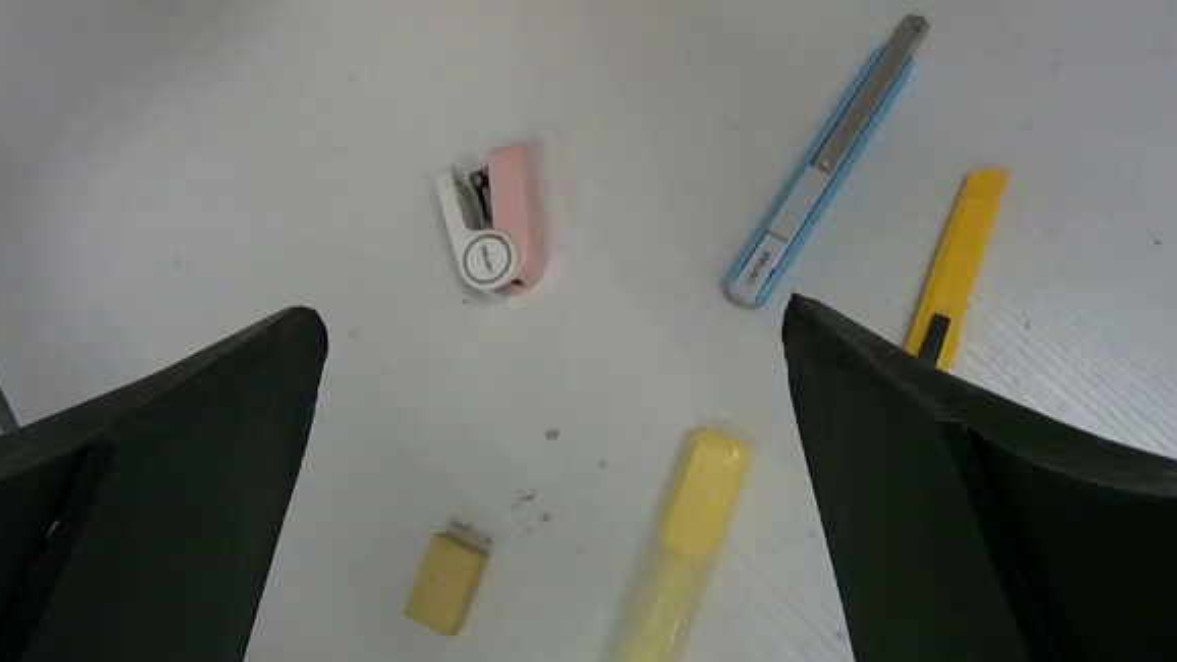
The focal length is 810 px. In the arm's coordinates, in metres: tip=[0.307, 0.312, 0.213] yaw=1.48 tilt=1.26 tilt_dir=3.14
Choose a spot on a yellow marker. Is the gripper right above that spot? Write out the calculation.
Yellow marker: pixel (646, 650)
Where the gripper would land: (691, 432)
Offset right in the picture ≈ -0.020 m
Offset up in the picture ≈ -0.077 m
Picture right, in the arm's axes = (cos(yaw), sin(yaw)) = (cos(1.48), sin(1.48)) = (0.091, 0.996)
Picture up, in the arm's axes = (-sin(yaw), cos(yaw)) = (-0.996, 0.091)
Move = offset right × picture right + offset up × picture up = -0.020 × (0.091, 0.996) + (-0.077) × (-0.996, 0.091) = (0.075, -0.027) m
New position = tip + move = (0.307, 0.312) + (0.075, -0.027) = (0.382, 0.285) m
Distance to move = √(0.075² + (-0.027)²) = 0.080 m
Lined up (within 0.02 m)? 0.080 ≥ 0.02, so no
